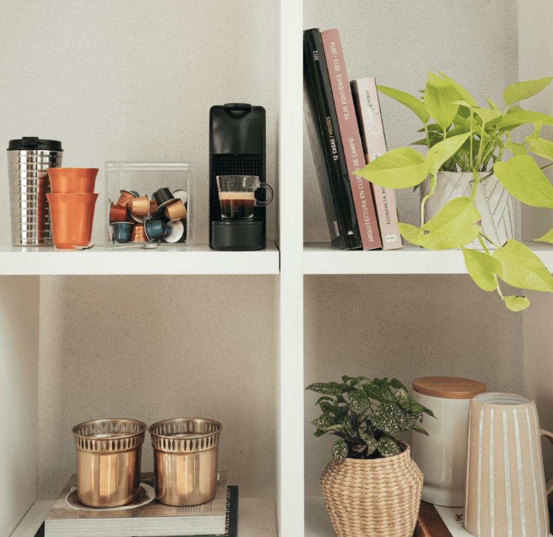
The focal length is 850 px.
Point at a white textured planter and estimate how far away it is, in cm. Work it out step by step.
Position in the image: (484, 203)
Opposite edges: (425, 179), (514, 223)
Size in the image = √((514 − 425)² + (223 − 179)²) = 99 px
Real size ≈ 13.3 cm
Distance from the camera = focal length × real size / size in the image = 850 × 13.3 / 99 = 114.2 cm
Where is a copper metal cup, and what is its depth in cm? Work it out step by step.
Position in the image: (109, 461)
Opposite edges: (102, 507), (114, 418)
Size in the image = √((114 − 102)² + (507 − 418)²) = 90 px
Real size ≈ 12.5 cm
Distance from the camera = focal length × real size / size in the image = 850 × 12.5 / 90 = 118.1 cm
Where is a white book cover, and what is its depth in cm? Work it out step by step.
Position in the image: (372, 153)
Opposite edges: (363, 79), (392, 249)
Size in the image = √((392 − 363)² + (249 − 79)²) = 172 px
Real size ≈ 23.2 cm
Distance from the camera = focal length × real size / size in the image = 850 × 23.2 / 172 = 114.7 cm
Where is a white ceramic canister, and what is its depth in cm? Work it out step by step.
Position in the image: (443, 436)
Opposite edges: (441, 505), (446, 376)
Size in the image = √((446 − 441)² + (505 − 376)²) = 129 px
Real size ≈ 18.7 cm
Distance from the camera = focal length × real size / size in the image = 850 × 18.7 / 129 = 123.2 cm
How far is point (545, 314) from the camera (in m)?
1.315
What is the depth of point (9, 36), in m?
1.353
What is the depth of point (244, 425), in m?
1.394
